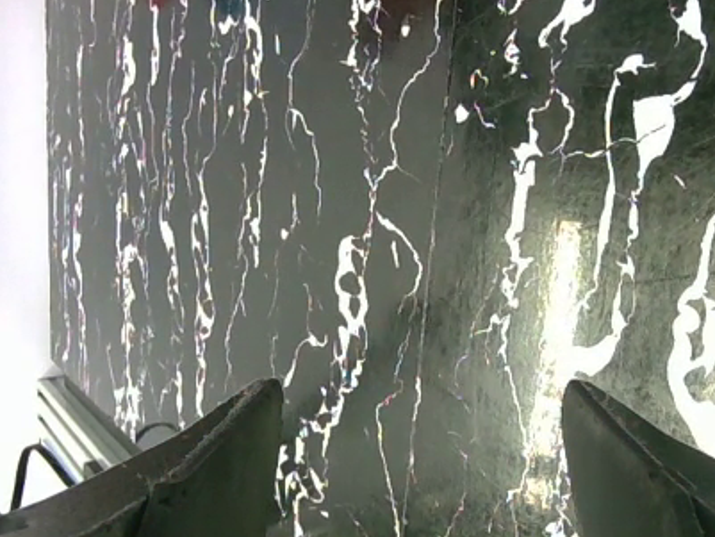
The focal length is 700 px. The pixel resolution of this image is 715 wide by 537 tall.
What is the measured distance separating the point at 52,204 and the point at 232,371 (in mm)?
408

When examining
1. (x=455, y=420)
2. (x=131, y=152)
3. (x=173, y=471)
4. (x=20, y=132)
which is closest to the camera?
(x=173, y=471)

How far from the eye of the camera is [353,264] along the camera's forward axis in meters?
0.32

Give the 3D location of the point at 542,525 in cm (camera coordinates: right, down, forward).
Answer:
(6.3, 8.8, 22.9)

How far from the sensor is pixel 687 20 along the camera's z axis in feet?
0.60

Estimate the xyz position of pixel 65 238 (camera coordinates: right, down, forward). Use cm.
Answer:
(-27.9, -2.8, 70.2)

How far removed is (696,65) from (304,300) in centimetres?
21.7

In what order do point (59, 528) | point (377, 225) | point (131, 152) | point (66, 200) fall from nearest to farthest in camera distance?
point (59, 528)
point (377, 225)
point (131, 152)
point (66, 200)

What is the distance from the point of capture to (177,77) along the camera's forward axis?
0.47 m

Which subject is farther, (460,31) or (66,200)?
(66,200)

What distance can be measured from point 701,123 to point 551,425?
105 millimetres

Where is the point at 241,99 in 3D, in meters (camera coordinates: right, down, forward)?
(-0.063, -0.092, 0.396)

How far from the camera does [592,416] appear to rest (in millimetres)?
119

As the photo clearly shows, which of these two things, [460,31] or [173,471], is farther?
[460,31]

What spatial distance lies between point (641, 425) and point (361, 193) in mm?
213

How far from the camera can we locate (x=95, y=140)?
61.1cm

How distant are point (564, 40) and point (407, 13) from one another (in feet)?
0.27

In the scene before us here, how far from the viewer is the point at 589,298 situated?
0.21m

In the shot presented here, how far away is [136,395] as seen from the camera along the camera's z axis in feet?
1.84

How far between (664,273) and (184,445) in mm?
143

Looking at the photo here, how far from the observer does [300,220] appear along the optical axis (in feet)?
1.15

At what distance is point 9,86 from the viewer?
73.8 cm
